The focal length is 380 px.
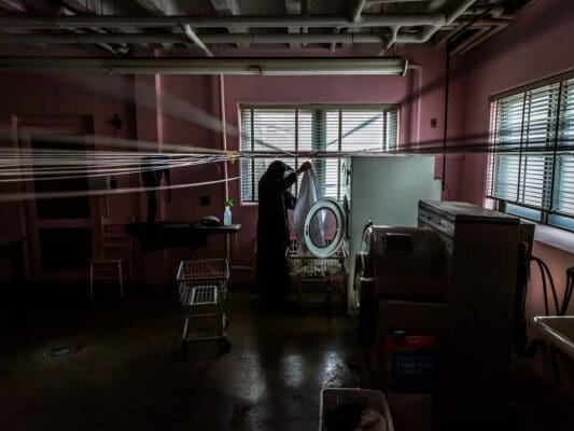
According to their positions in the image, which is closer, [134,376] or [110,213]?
[134,376]

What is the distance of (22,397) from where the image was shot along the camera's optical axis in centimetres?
274

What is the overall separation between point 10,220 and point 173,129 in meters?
2.41

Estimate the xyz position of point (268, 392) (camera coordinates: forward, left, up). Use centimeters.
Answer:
(273, 13, -127)

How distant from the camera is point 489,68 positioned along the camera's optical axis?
3.90 metres

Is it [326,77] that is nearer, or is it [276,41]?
[276,41]

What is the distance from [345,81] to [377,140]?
0.84 meters

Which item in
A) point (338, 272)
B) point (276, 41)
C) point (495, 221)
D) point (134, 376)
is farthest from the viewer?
point (338, 272)

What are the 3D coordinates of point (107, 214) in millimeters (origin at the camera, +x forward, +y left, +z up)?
(4975, 2318, 6)

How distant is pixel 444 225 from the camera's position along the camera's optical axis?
2305 mm

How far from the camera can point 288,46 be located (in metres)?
4.48

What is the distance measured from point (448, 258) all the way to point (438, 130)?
9.56 ft

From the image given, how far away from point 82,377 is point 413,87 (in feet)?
14.7

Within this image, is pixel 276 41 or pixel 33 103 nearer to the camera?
pixel 276 41

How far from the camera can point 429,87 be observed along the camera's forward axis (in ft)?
15.0

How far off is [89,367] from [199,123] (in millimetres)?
2928

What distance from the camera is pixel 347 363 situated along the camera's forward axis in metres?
3.08

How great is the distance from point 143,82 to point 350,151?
265 cm

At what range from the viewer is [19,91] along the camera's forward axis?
4688 mm

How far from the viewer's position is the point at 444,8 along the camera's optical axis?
327cm

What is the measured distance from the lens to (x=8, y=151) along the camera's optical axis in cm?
434

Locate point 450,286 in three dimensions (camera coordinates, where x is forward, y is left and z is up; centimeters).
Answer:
(213, -93, -40)

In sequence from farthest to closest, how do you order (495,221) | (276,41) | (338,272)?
(338,272)
(276,41)
(495,221)
